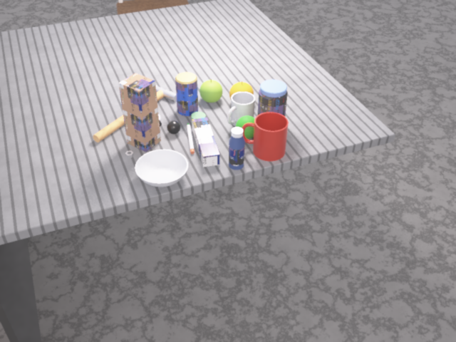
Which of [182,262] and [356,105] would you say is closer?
[356,105]

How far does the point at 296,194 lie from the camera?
2.501 meters

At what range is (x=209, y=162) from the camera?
137.1 cm

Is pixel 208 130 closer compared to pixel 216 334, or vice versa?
pixel 208 130

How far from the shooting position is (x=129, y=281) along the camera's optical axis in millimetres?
2088

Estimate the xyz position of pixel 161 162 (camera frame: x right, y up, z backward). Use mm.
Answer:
(-180, 22, -1371)

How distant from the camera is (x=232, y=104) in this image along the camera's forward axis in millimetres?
1487

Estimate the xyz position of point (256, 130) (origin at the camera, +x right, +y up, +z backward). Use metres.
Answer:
(0.077, 0.110, -1.360)

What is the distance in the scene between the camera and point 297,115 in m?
1.574

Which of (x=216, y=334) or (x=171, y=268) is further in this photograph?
(x=171, y=268)

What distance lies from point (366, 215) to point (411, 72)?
148.1 cm

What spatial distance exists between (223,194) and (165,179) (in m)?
1.171

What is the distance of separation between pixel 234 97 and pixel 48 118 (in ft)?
1.871

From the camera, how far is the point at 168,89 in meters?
1.679

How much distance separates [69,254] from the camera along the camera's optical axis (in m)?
2.193

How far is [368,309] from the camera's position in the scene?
6.563ft

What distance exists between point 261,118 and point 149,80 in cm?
31.9
